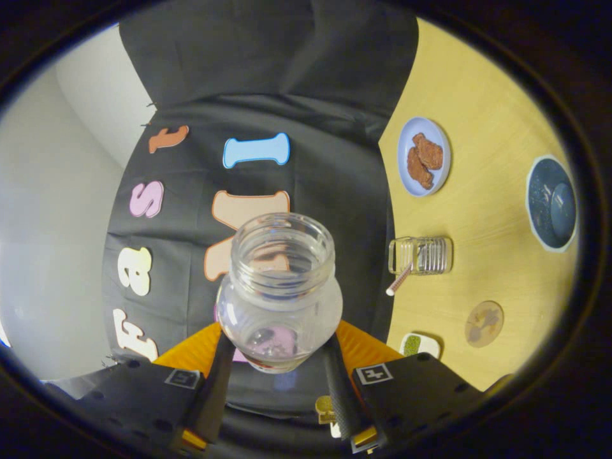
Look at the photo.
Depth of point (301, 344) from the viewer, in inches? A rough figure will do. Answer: 4 in
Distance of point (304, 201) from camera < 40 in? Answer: Yep
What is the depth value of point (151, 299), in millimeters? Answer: 656 mm
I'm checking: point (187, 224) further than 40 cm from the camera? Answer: Yep
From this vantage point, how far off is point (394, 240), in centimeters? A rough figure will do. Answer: 40 cm
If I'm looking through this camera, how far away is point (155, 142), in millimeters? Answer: 892 mm
